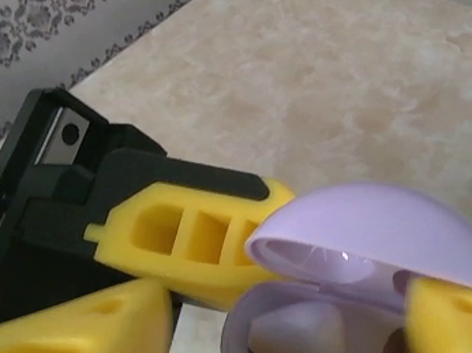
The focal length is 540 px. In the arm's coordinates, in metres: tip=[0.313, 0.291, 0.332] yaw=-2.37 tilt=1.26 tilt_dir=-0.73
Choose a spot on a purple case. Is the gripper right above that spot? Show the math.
Purple case: at (382, 236)
Going straight down, the gripper lands at: (290, 307)
Gap right in the image ~ 0.018 m
Gap up in the image ~ 0.004 m
Image right, in the arm's axes = (cos(yaw), sin(yaw)) = (cos(-2.37), sin(-2.37)) = (-0.717, -0.697)
Image up, in the arm's axes = (-sin(yaw), cos(yaw)) = (0.697, -0.717)
Move = gap right * image right + gap up * image up = 0.018 * (-0.717, -0.697) + 0.004 * (0.697, -0.717) = (-0.010, -0.015) m
New position = tip + move = (0.313, 0.291) + (-0.010, -0.015) = (0.303, 0.276) m
Length of the move = sqrt((-0.010)**2 + (-0.015)**2) = 0.018 m
Lined up (within 0.02 m)? 0.018 < 0.02, so yes
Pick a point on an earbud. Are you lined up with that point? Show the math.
Earbud: at (289, 335)
Going straight down, the gripper lands at: (290, 307)
Gap right in the image ~ 0.000 m
Gap up in the image ~ -0.006 m
Image right, in the arm's axes = (cos(yaw), sin(yaw)) = (cos(-2.37), sin(-2.37)) = (-0.717, -0.697)
Image up, in the arm's axes = (-sin(yaw), cos(yaw)) = (0.697, -0.717)
Move = gap right * image right + gap up * image up = 0.000 * (-0.717, -0.697) + (-0.006) * (0.697, -0.717) = (-0.004, 0.004) m
New position = tip + move = (0.313, 0.291) + (-0.004, 0.004) = (0.309, 0.295) m
Length of the move = sqrt((-0.004)**2 + 0.004**2) = 0.006 m
Lined up (within 0.02 m)? 0.006 < 0.02, so yes
